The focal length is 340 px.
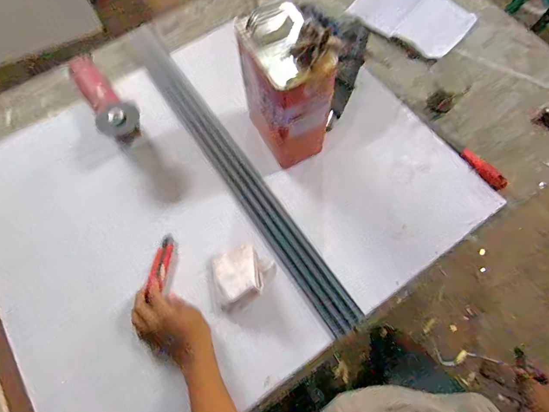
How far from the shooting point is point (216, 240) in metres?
0.659

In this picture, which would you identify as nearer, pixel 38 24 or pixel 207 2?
pixel 207 2

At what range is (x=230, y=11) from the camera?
919 mm

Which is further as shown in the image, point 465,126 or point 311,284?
point 465,126

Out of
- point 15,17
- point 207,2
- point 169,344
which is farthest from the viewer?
point 15,17

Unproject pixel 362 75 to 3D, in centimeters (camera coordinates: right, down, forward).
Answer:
(20.9, -31.1, 81.7)

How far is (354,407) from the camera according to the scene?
538mm

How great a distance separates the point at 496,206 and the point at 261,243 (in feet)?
1.523

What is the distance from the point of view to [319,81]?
20.56 inches

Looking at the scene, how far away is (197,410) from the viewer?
0.497m

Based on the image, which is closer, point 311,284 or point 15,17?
point 311,284

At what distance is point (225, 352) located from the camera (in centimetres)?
56.4

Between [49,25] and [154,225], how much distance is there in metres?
1.975

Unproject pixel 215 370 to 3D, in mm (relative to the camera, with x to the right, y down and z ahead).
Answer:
(-93, 258, 540)

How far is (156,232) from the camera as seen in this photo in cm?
67.6

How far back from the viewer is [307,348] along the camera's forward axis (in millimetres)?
583

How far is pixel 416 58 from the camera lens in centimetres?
82.1

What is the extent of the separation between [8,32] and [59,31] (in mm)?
241

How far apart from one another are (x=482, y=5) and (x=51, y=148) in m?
1.107

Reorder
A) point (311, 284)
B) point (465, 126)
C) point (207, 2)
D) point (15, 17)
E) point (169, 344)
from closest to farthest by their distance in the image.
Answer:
1. point (169, 344)
2. point (311, 284)
3. point (465, 126)
4. point (207, 2)
5. point (15, 17)

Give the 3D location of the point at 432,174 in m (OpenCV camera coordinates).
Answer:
(0.327, -0.064, 0.707)

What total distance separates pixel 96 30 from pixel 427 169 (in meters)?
2.250

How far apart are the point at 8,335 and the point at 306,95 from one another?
0.648 metres
